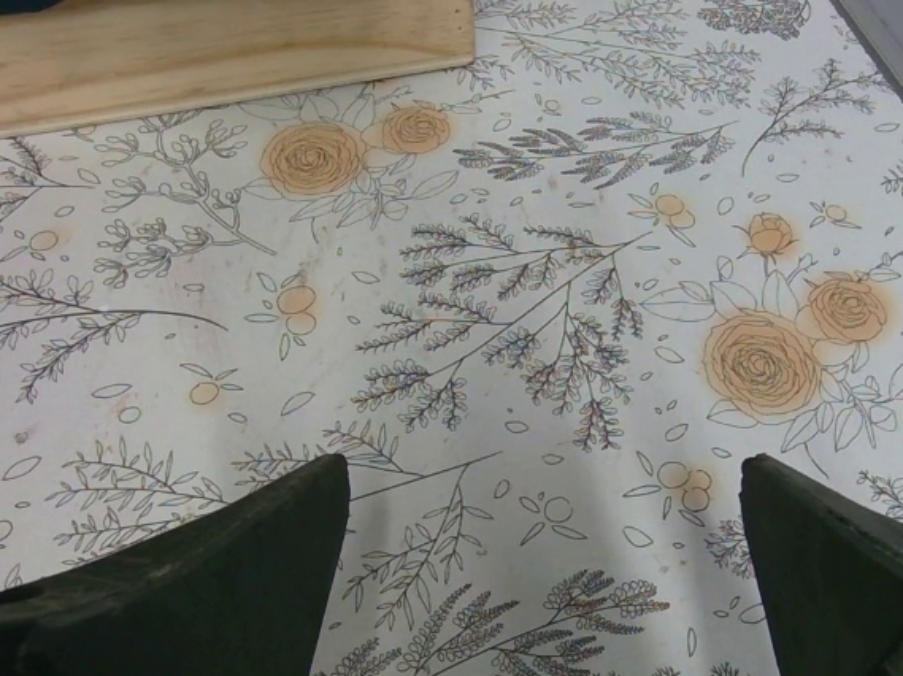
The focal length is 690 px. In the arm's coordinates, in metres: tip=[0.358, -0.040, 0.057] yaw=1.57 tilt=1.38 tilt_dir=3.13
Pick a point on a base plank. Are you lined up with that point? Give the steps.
Base plank: pixel (153, 64)
Going straight down, the gripper lands at: (535, 540)
Gap right in the image ~ -0.142 m
Gap up in the image ~ 0.168 m
Image right, in the arm's axes = (cos(yaw), sin(yaw)) = (cos(1.57), sin(1.57)) = (0.001, 1.000)
Image up, in the arm's axes = (-sin(yaw), cos(yaw)) = (-1.000, 0.001)
Move = gap right * image right + gap up * image up = -0.142 * (0.001, 1.000) + 0.168 * (-1.000, 0.001) = (-0.168, -0.142) m
Goal = tip + move = (0.358, -0.040) + (-0.168, -0.142) = (0.190, -0.182) m
Distance to move = sqrt((-0.168)**2 + (-0.142)**2) = 0.220 m
Lined up (within 0.02 m)? 0.220 >= 0.02, so no
